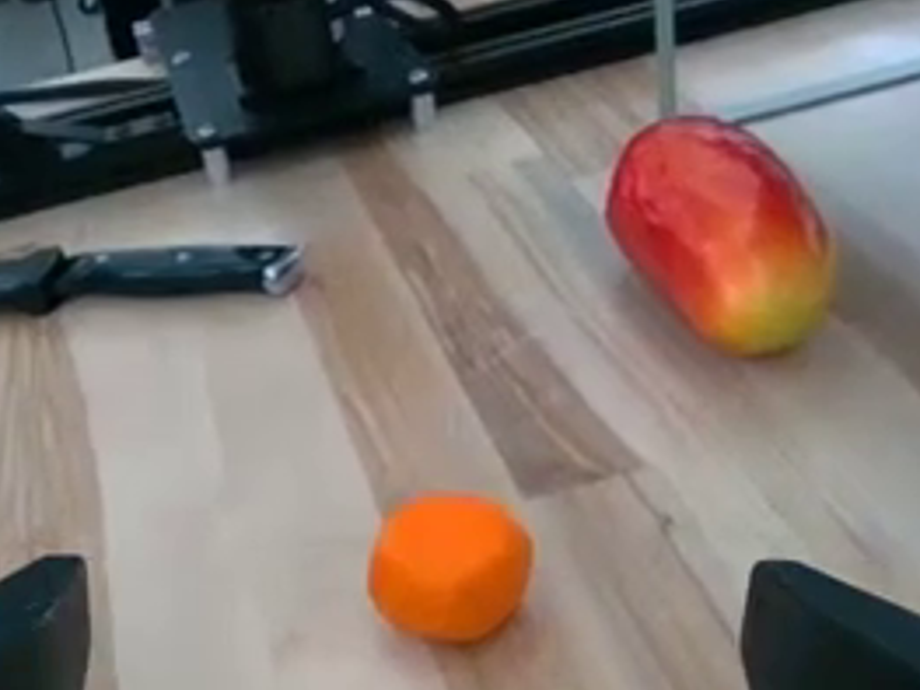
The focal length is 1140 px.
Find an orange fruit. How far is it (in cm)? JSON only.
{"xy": [446, 576], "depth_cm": 29.3}
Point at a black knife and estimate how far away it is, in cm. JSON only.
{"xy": [36, 281], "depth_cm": 48.1}
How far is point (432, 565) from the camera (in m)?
0.29
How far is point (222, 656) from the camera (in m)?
0.32
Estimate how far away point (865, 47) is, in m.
0.56
